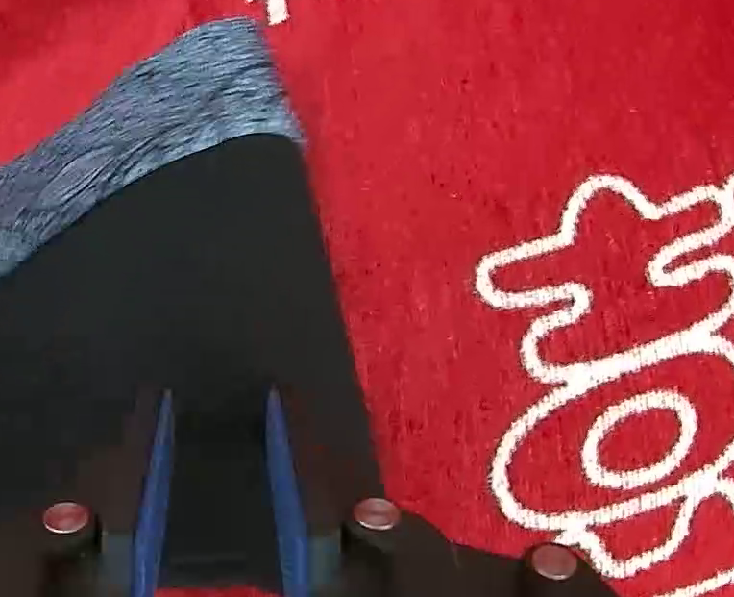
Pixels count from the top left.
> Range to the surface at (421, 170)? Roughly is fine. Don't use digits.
eighteen centimetres
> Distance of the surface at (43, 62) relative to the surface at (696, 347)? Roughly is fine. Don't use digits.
thirty-one centimetres
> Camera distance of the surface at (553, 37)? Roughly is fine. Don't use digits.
eighteen centimetres
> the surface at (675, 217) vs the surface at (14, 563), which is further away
the surface at (675, 217)
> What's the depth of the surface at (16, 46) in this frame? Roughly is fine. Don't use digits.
twenty-five centimetres
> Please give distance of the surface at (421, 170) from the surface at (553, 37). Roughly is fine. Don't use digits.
seven centimetres
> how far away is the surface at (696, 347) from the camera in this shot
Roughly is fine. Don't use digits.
fifteen centimetres
